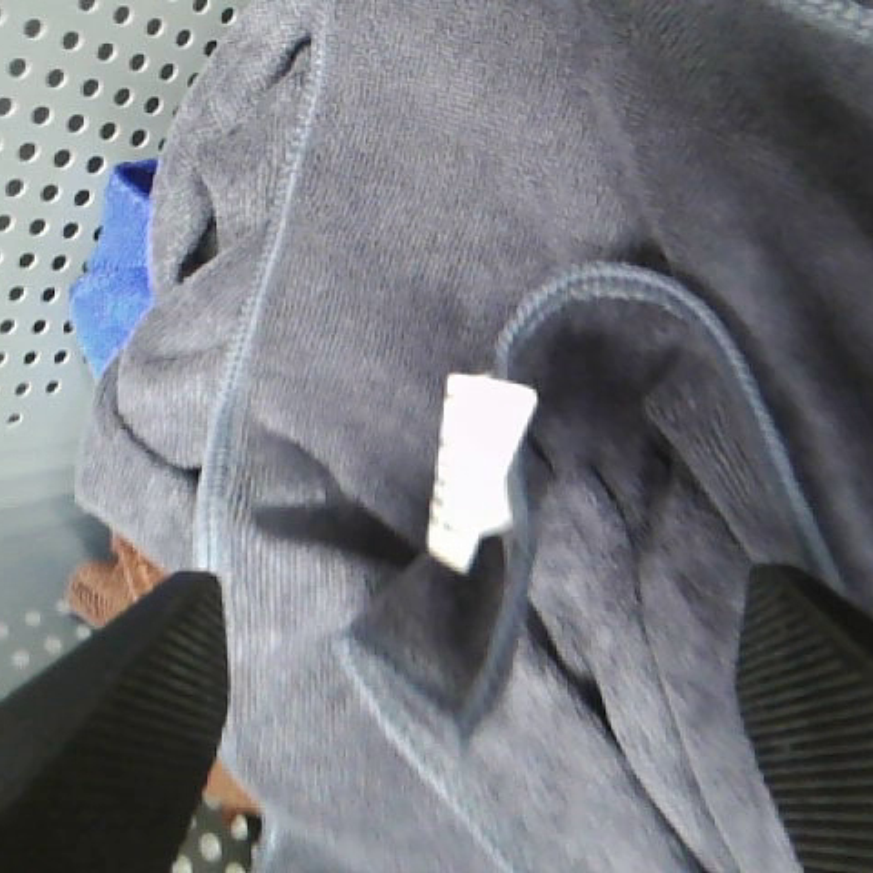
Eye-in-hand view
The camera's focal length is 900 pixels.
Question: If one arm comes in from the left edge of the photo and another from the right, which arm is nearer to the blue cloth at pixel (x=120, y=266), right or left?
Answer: left

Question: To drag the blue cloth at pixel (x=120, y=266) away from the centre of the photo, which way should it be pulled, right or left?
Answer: left

